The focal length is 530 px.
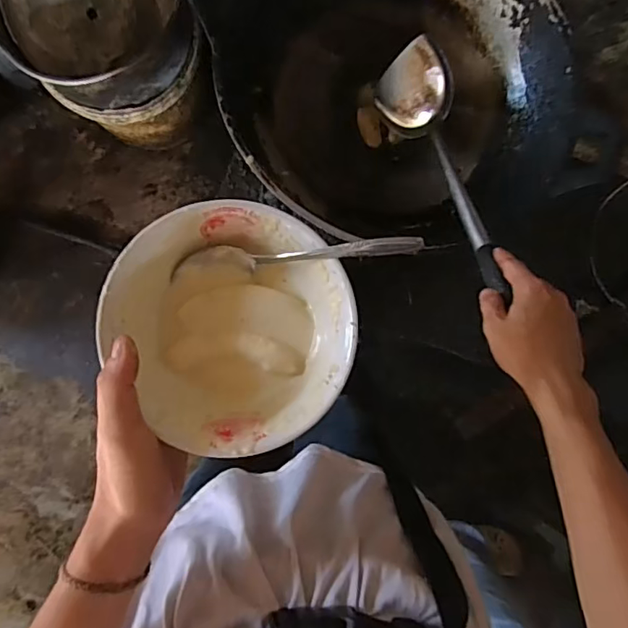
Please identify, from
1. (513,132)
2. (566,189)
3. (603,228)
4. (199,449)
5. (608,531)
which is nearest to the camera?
(199,449)

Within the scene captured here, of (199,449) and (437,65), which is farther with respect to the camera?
(437,65)

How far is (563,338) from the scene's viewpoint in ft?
1.446

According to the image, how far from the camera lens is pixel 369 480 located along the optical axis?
51.0 cm

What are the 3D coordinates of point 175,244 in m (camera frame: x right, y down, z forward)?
(-0.090, -0.046, 0.348)

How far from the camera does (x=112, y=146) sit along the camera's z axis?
147.4 centimetres

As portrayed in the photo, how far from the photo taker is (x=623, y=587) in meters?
0.362

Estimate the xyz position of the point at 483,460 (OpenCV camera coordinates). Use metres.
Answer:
(0.491, 0.422, 1.547)

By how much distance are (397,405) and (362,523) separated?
1.265m

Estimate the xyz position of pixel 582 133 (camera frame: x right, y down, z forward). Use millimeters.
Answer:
(351, -237, 687)

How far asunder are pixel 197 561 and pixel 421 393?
1.308 metres

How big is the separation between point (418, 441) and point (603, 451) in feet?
4.247

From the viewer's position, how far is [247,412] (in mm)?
359

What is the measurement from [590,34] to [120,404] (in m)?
1.219

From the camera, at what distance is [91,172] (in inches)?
57.70

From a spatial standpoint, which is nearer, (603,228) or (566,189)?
(566,189)

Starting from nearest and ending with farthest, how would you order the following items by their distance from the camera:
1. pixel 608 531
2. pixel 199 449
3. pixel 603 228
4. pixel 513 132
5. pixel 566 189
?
pixel 199 449, pixel 608 531, pixel 566 189, pixel 513 132, pixel 603 228

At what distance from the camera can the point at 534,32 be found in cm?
71.5

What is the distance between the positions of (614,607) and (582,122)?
0.572 meters

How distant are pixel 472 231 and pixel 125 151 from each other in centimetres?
120.1

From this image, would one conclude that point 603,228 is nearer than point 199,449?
No

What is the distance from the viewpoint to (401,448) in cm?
166.4

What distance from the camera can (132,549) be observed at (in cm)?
31.9
